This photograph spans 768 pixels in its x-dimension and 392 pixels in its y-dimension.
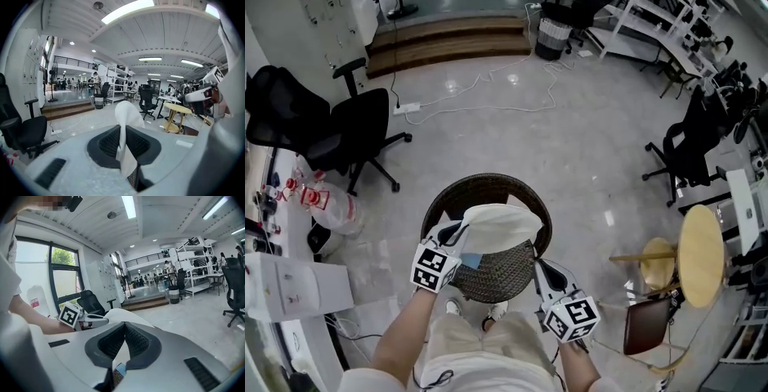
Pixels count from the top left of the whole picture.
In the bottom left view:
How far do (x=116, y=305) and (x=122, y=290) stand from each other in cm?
84.2

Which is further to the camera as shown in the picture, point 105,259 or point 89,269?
point 105,259

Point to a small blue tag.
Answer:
(120, 368)

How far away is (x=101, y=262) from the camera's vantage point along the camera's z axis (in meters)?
1.77

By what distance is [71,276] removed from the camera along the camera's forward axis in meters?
1.59

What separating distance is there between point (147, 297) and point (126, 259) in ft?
11.68

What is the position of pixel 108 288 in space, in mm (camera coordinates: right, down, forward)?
(-432, -178, 1911)

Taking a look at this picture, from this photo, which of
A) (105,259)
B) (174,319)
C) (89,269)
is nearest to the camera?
(174,319)

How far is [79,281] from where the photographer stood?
1.77 m

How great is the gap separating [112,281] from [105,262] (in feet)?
4.83

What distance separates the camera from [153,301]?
2265 millimetres

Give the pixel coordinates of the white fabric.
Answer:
(122, 350)

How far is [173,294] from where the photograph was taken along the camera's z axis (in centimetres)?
172.0

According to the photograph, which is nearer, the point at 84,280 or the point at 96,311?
the point at 96,311

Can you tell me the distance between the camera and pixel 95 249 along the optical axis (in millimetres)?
2096

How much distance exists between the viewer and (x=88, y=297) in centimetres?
140.7

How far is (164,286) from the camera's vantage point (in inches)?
130.68

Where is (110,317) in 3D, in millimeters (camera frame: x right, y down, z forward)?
(-55, 110, 282)

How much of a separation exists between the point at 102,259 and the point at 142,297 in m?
2.58
